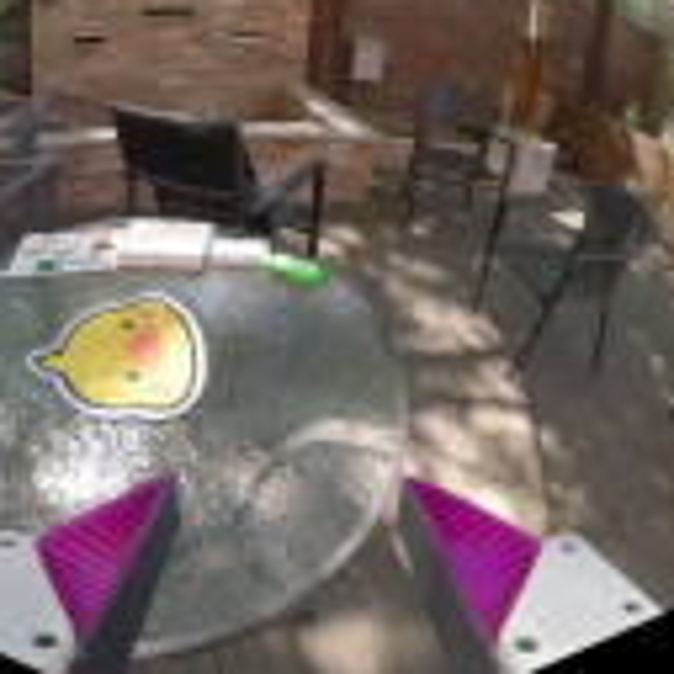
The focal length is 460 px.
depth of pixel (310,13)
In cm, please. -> It's roughly 352.9 cm from the lens.
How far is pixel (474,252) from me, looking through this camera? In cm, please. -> Close to 262.2 cm.
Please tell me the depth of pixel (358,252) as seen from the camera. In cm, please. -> It's 239.9 cm away.
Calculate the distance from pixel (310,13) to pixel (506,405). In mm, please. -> Around 3830 mm.
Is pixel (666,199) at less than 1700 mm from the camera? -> No.
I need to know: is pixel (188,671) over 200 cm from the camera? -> No.
